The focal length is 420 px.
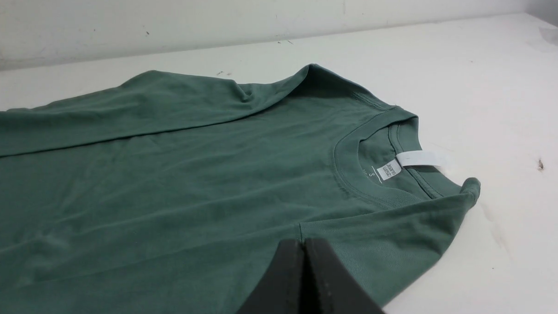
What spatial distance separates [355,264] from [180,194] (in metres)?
0.177

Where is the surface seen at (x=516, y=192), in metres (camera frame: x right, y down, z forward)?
(0.197, 0.030, 0.343)

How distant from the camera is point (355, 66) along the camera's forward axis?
2.016 feet

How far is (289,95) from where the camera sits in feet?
1.774

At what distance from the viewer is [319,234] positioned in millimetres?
315

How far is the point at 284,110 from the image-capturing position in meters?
0.512

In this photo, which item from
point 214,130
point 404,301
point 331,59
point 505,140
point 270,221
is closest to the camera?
point 404,301

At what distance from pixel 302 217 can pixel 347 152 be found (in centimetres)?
10.1

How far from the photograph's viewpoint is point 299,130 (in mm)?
464

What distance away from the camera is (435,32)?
0.715m

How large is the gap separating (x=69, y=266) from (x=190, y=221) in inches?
3.70

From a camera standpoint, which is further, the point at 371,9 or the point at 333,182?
the point at 371,9

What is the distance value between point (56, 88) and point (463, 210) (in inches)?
23.27

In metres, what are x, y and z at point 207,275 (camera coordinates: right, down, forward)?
(-0.051, 0.085, 0.299)

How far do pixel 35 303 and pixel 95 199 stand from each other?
0.114 metres

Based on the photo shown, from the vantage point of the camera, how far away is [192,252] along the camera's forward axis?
1.048ft

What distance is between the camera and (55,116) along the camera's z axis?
0.504 meters

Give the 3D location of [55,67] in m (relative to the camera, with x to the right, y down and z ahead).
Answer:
(-0.374, -0.150, 0.716)

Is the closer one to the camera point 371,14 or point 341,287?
point 341,287

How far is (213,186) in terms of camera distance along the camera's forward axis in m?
0.390

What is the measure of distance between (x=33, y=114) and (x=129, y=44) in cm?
28.6

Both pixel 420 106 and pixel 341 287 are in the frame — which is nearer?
pixel 341 287

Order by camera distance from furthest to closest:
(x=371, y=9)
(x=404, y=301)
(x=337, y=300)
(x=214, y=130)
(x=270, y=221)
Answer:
(x=371, y=9) → (x=214, y=130) → (x=270, y=221) → (x=404, y=301) → (x=337, y=300)
